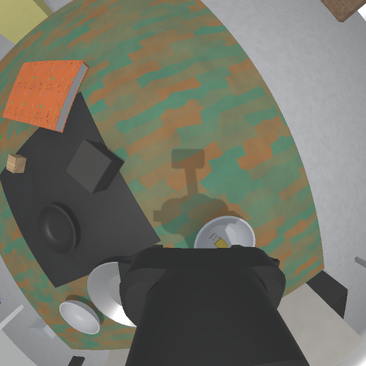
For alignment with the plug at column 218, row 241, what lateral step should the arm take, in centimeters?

Right 4.0 cm

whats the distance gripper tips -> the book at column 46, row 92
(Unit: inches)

About 13.8 in

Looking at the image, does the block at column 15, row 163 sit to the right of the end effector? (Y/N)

N

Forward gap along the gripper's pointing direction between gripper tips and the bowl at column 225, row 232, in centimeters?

About 10.9 cm

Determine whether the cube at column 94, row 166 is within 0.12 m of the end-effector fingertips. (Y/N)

N

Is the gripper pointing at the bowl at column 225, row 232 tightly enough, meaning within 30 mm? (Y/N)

N

